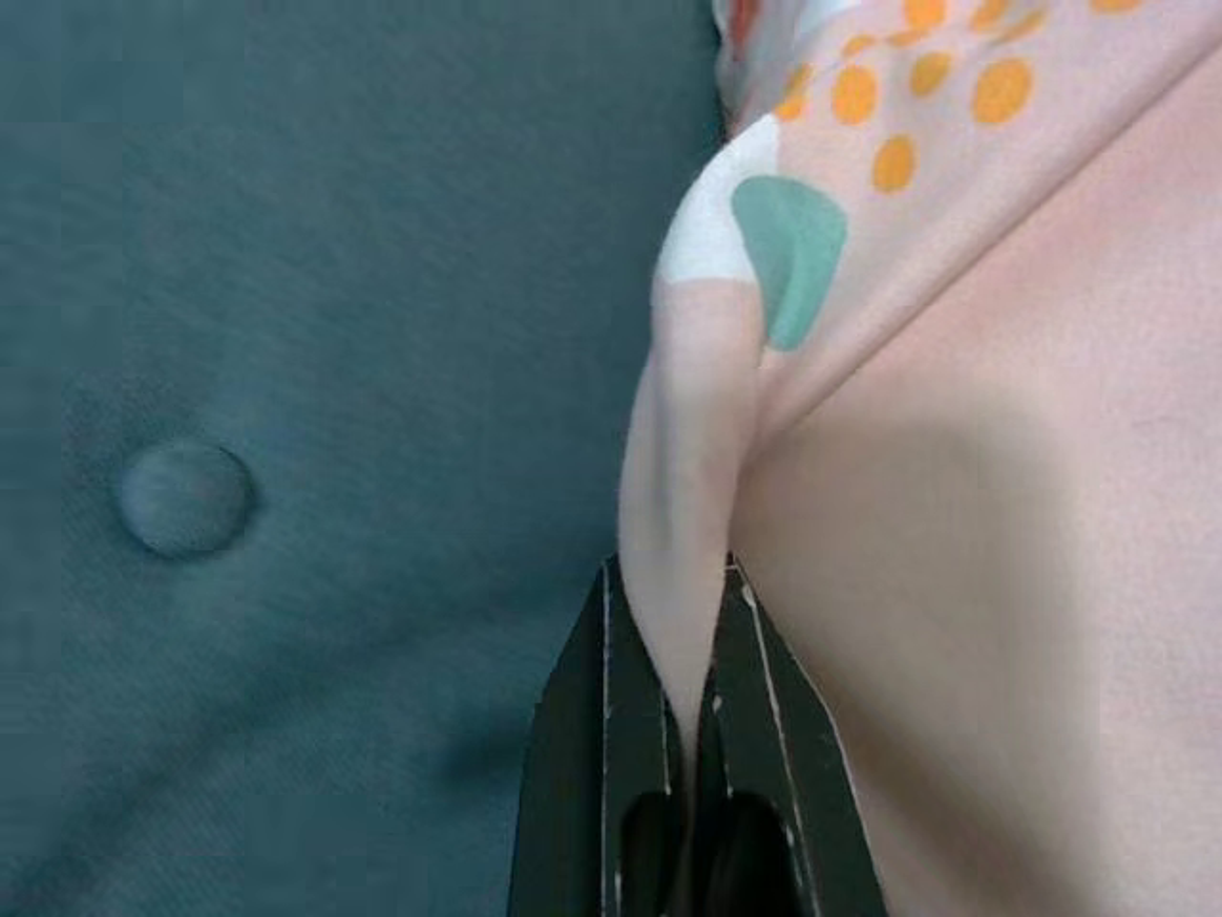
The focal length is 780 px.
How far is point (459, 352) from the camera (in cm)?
16.9
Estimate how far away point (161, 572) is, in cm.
13.2
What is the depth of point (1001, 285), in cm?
10.1
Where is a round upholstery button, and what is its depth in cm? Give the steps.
Position in the image: (186, 497)
Endpoints: (179, 437), (196, 555)
Size in the image = √((196 − 179)² + (555 − 437)²) = 119 px
True size ≈ 2.1 cm
Distance = focal length × true size / size in the image = 780 × 2.1 / 119 = 13.8 cm
